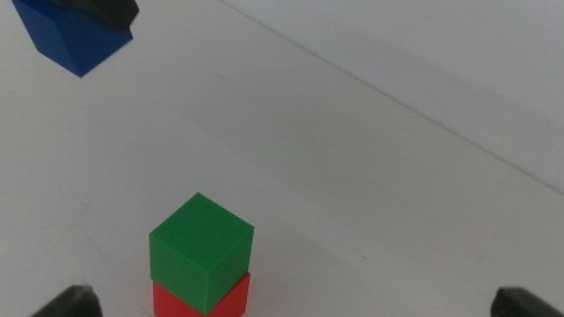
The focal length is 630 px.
Query: how far away is the point at column 338, row 199 from the camera in this shot
Round it.
Result: ~60 centimeters.
Query: distance camera the point at column 159, row 300
Round it.
Result: ~47 centimeters.
Query: What's the range from the camera to the point at column 448, row 108? Round it.
Result: ~69 centimeters.
Query: In this image, which is closer: the point at column 213, row 270 or the point at column 215, row 31?
Result: The point at column 213, row 270.
Query: Please determine how far apart the point at column 289, row 103 and the point at column 159, row 300 are. Round it.
Result: ~29 centimeters.
